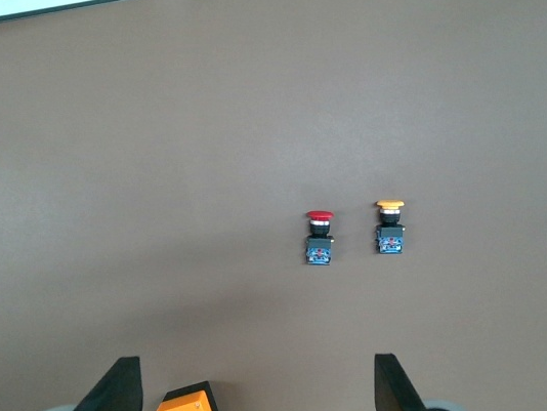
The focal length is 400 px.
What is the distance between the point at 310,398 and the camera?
2.026 feet

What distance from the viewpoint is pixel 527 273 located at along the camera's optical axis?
0.596 metres

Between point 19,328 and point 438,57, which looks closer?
point 438,57

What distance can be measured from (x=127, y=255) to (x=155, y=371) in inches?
7.47

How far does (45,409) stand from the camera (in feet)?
2.075

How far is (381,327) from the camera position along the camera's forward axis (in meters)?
0.609

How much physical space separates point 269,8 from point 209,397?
0.592 m

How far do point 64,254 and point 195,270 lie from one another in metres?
0.207

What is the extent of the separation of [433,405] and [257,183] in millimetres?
449

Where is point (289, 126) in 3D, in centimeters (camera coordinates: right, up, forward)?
(2.4, 11.8, 59.9)

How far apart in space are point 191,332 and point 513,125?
0.587 meters

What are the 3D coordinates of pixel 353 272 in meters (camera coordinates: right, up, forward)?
(0.124, -0.103, 0.606)

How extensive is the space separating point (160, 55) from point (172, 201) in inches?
8.59

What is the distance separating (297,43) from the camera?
0.593 m

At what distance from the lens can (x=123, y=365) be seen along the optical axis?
0.144 m

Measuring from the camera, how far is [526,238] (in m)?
0.594

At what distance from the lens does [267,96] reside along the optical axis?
1.964 ft

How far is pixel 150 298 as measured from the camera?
2.031 feet

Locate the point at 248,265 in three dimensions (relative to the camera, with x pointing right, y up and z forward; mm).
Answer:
(-39, -93, 611)
